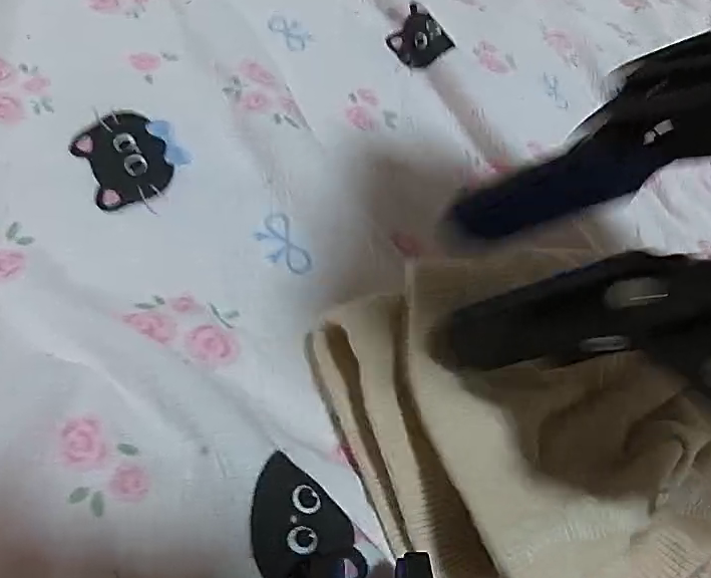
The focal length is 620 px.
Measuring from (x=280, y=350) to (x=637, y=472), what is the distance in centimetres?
9.7

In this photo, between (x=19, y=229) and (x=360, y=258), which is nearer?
(x=19, y=229)

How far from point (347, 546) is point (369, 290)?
0.07 metres

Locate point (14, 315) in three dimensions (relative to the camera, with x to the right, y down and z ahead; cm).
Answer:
(-7.8, 0.3, 12.7)

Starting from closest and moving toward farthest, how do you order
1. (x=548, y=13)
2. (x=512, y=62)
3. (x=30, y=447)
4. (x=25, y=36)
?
(x=30, y=447) → (x=25, y=36) → (x=512, y=62) → (x=548, y=13)

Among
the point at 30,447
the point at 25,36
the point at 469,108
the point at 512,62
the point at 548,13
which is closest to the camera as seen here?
the point at 30,447

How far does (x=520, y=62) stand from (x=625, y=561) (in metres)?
0.20

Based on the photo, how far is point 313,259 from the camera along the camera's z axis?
16.9cm

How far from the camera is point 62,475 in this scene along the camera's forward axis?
0.11m

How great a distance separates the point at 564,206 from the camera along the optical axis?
0.15 meters

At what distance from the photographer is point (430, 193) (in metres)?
0.20

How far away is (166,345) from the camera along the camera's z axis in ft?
0.46

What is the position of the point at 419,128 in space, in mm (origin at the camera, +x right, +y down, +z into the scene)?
(22, -57, 213)

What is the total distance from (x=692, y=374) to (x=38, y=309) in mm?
140

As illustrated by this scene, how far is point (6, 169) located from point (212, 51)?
0.08 meters

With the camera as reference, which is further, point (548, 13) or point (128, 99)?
point (548, 13)

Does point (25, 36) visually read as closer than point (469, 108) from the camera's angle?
Yes

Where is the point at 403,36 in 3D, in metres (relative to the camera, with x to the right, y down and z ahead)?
(0.018, -0.101, 0.230)

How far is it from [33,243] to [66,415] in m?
0.05

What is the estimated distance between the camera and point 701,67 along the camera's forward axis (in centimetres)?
14.6

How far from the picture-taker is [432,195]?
7.86 inches

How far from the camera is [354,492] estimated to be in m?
0.14

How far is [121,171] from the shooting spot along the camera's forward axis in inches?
6.30
